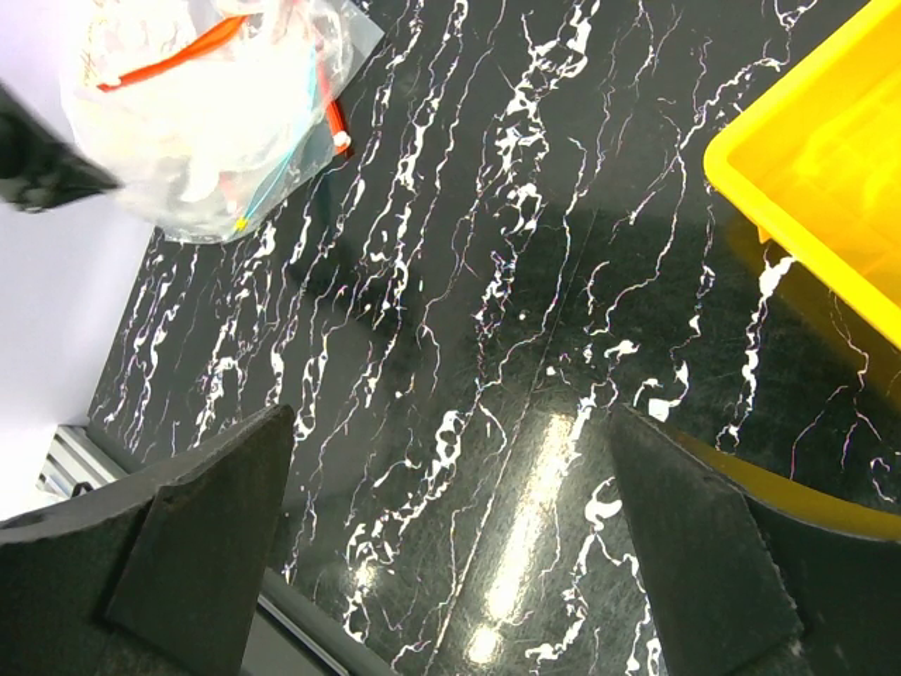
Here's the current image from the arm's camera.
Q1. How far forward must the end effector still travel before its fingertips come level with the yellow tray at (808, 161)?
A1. approximately 22.1 centimetres

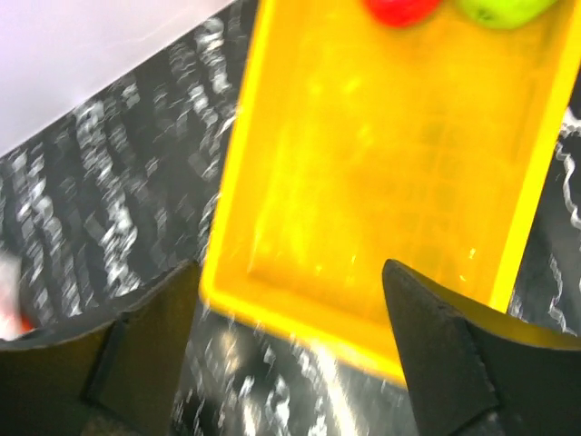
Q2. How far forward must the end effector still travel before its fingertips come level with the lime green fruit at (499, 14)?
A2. approximately 20.5 centimetres

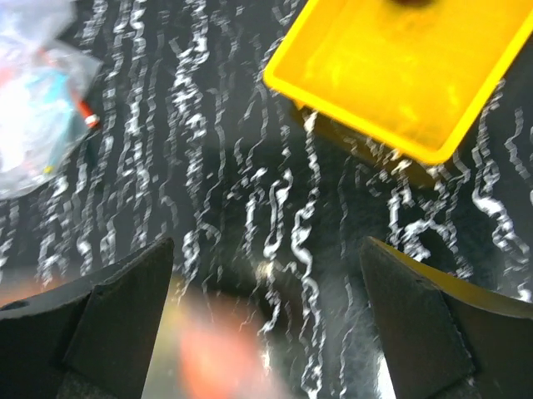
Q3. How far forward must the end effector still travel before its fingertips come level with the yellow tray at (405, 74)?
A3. approximately 31.5 centimetres

